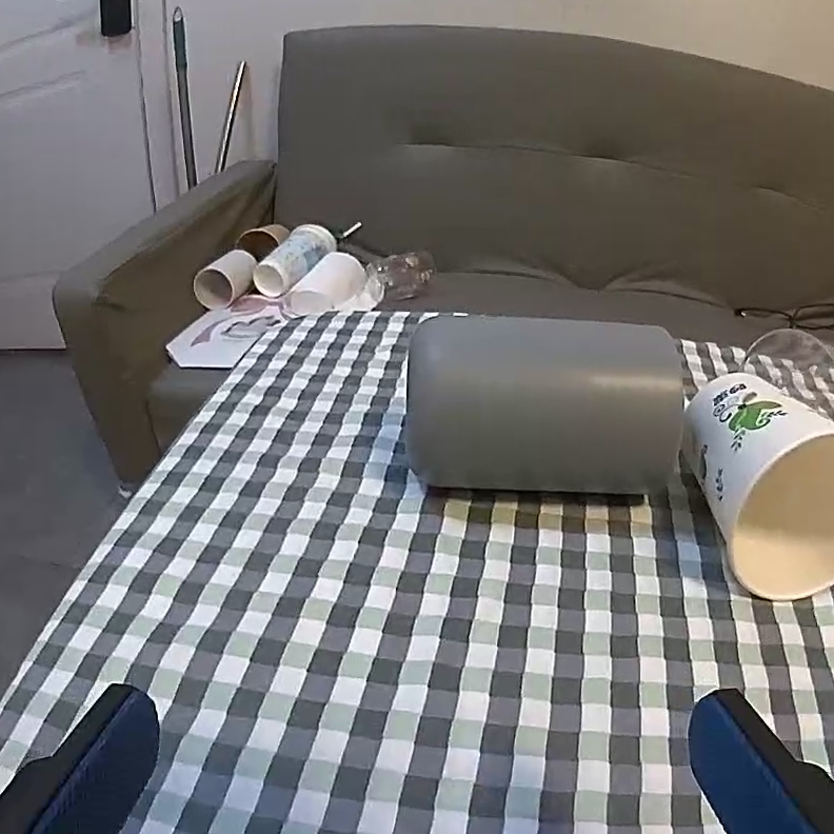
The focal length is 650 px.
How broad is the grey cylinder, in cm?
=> 7 centimetres
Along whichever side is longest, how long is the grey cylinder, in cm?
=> 10 centimetres
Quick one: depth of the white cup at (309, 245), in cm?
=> 96 centimetres
